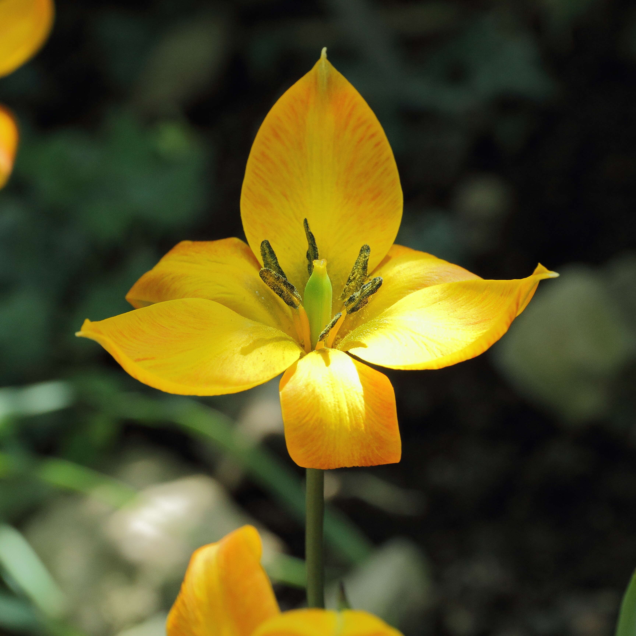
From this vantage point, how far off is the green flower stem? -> 6.5 in.
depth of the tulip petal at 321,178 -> 7.5 in.
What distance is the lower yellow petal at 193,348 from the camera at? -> 6.8 in.
